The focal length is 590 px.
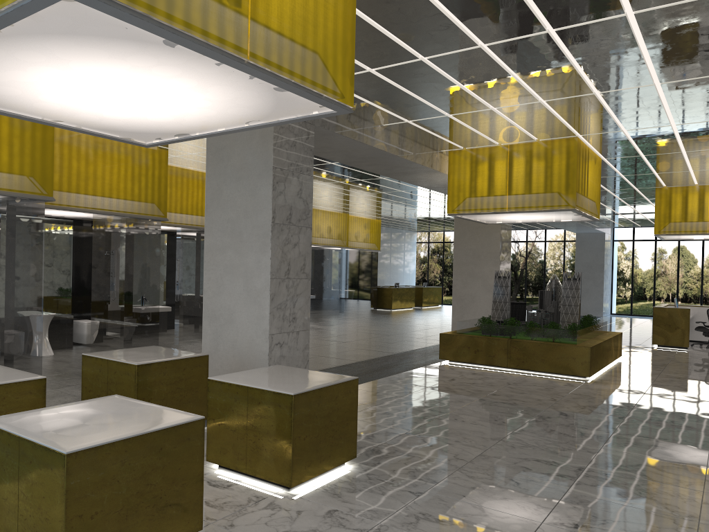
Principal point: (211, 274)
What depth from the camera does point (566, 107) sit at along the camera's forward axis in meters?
11.7

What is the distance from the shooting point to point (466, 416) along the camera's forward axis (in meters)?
10.5

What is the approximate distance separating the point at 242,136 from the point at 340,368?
7.22 m

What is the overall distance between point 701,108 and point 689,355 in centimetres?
1178

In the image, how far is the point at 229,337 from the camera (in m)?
11.2

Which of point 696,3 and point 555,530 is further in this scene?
point 696,3

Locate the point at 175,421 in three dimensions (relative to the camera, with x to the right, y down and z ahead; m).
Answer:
(-0.32, 1.31, 5.28)

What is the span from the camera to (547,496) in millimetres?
6802

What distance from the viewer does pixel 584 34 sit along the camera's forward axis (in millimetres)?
8220

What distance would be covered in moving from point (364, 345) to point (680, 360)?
956cm

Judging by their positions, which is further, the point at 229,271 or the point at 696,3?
the point at 229,271

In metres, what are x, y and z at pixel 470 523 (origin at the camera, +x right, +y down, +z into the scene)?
(2.63, 2.53, 6.01)

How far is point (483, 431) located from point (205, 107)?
711cm

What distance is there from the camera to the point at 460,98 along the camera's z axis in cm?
1136

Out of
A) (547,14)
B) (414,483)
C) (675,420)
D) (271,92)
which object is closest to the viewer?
(271,92)

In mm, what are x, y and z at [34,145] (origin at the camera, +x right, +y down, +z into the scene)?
(-3617, -2666, 12133)

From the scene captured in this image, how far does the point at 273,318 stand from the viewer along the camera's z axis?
10.7 metres

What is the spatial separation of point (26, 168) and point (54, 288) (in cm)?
571

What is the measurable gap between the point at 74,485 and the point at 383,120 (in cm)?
1116

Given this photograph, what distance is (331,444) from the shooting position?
7.24 m

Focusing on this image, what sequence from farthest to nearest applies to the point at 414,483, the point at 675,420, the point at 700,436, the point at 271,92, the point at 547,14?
the point at 675,420, the point at 700,436, the point at 547,14, the point at 414,483, the point at 271,92

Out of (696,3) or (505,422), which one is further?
(505,422)

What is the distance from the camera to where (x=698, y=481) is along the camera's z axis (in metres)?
7.44
